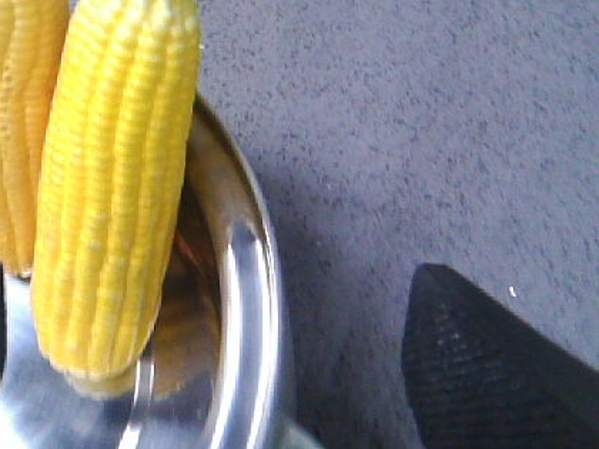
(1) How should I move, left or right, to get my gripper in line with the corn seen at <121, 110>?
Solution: left
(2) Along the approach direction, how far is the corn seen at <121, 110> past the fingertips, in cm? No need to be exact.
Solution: 10
